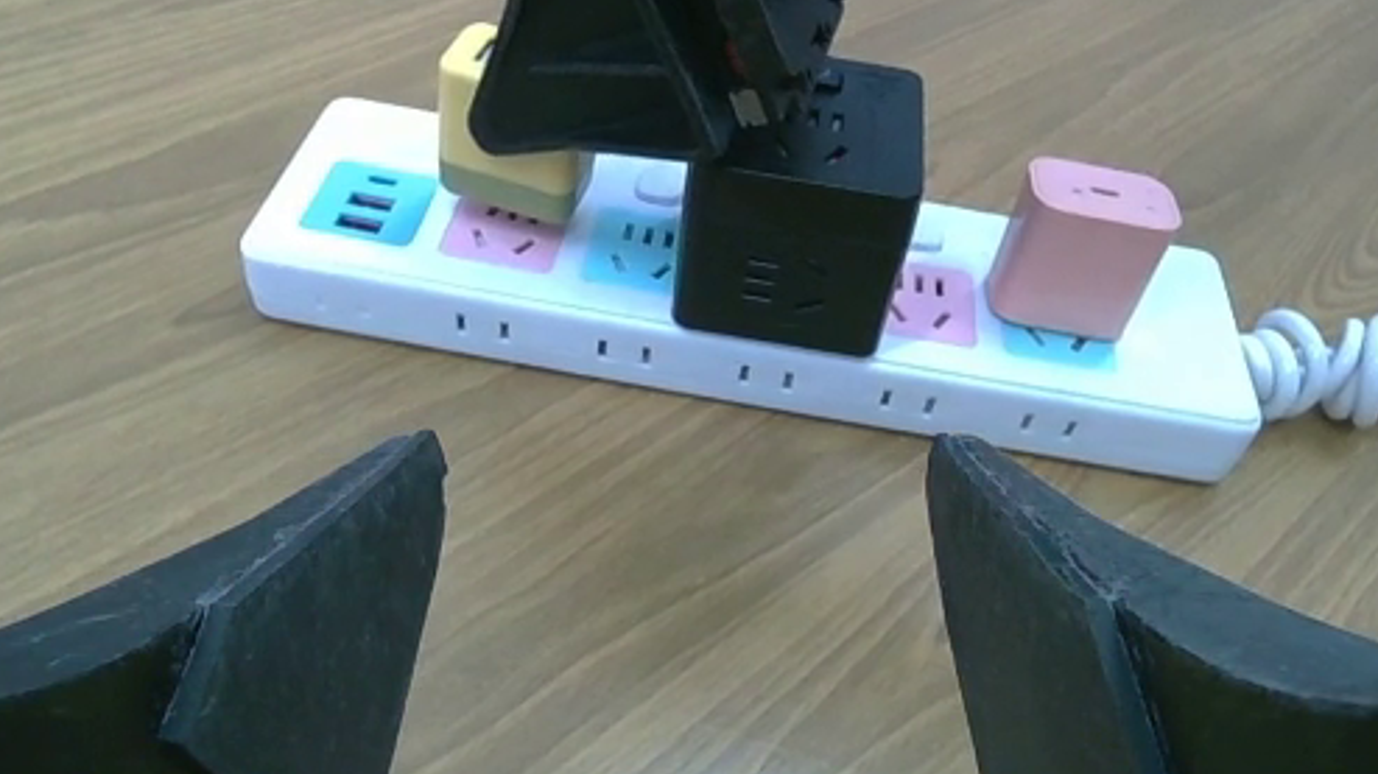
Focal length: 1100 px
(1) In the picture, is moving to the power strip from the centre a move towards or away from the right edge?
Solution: Away from.
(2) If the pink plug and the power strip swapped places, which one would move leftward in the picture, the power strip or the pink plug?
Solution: The pink plug.
